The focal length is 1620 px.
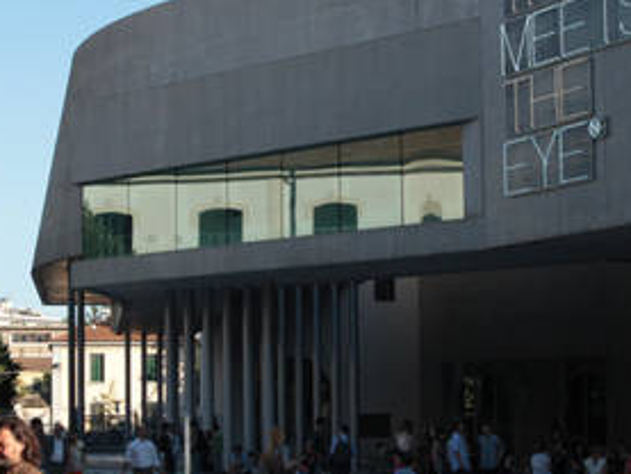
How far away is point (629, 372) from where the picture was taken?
142 feet

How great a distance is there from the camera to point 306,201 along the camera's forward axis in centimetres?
3715

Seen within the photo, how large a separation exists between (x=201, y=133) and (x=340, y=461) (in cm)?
1182

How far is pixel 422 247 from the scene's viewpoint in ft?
112

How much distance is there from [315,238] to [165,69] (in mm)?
7621

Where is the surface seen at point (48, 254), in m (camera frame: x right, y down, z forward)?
(-7.58, 0.48, 45.87)

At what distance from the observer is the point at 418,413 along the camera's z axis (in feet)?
156

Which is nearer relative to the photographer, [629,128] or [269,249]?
[629,128]

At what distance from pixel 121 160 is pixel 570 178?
16.1 meters

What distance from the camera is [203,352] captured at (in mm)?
43187

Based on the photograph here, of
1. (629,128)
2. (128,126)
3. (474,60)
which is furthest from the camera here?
(128,126)

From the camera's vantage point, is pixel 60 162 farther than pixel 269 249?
Yes

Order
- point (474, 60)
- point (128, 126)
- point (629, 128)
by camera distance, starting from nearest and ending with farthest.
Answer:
point (629, 128) < point (474, 60) < point (128, 126)

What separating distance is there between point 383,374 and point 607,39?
2176cm

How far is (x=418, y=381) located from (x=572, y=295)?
581 centimetres

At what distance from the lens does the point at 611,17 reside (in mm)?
27976

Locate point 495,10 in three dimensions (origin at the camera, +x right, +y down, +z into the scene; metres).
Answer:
(3.39, -4.28, 30.90)

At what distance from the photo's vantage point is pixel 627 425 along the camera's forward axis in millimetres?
43494

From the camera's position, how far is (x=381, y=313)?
48.5 meters

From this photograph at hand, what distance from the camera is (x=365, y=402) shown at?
1911 inches

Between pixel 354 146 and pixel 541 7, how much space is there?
7.80 meters

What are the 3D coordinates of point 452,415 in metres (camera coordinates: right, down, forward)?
(3.92, 5.15, 46.92)

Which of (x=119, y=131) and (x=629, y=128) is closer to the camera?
(x=629, y=128)
